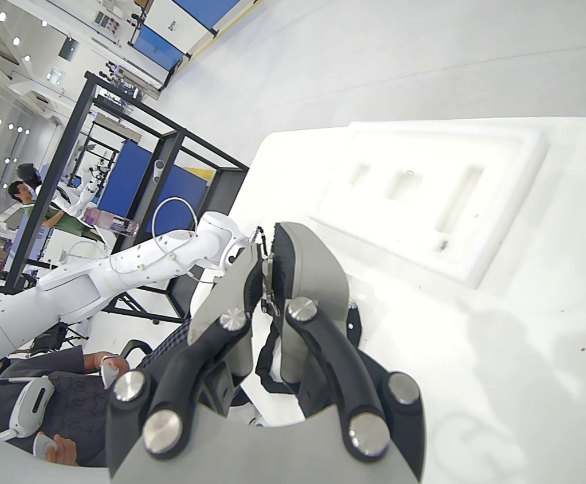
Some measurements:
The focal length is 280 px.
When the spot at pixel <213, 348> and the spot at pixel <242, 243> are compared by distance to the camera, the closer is the spot at pixel <213, 348>.
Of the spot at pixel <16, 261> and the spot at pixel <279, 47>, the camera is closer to the spot at pixel <16, 261>.
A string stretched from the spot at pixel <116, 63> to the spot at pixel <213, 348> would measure 592.1 centimetres.
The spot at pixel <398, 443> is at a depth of 6.2 centimetres.
